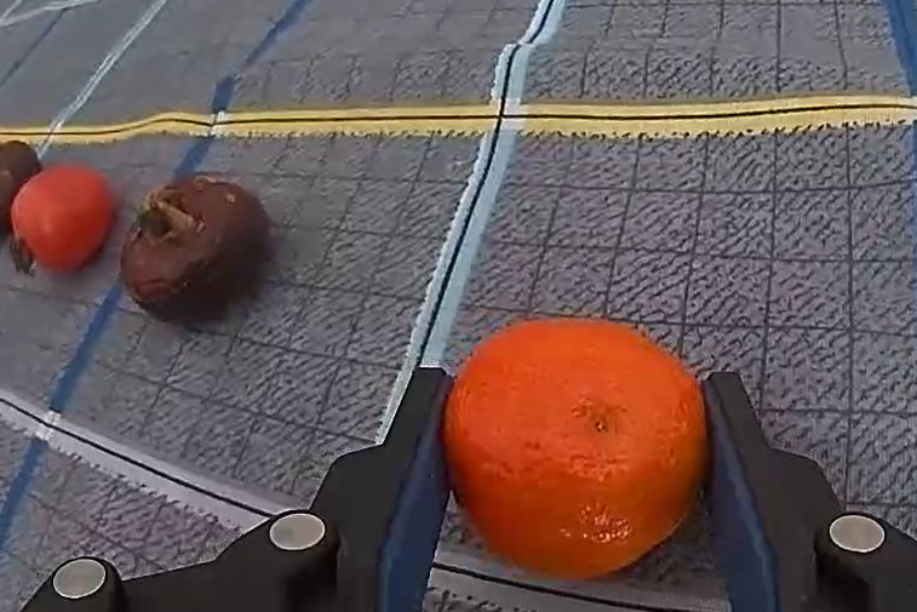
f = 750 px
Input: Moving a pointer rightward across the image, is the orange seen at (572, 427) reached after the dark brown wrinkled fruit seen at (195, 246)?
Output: yes
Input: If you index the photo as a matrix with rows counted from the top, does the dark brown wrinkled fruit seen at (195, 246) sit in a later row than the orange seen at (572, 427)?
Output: no
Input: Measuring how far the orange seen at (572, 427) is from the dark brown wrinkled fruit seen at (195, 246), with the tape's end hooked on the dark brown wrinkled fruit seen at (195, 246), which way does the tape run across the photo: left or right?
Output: right
